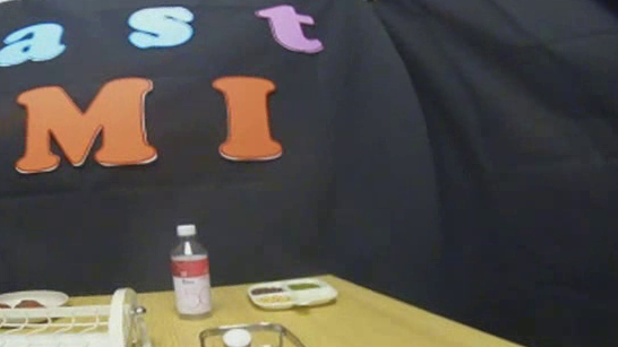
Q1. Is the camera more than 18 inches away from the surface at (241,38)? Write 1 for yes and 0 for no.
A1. 1

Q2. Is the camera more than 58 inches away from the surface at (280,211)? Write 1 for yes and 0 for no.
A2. 0

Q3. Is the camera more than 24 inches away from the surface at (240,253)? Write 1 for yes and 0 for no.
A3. 1

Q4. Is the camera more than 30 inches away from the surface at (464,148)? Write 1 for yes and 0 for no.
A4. 1

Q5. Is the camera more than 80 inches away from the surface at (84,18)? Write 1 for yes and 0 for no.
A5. 0

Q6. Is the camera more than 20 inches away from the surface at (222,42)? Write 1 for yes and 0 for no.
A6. 1

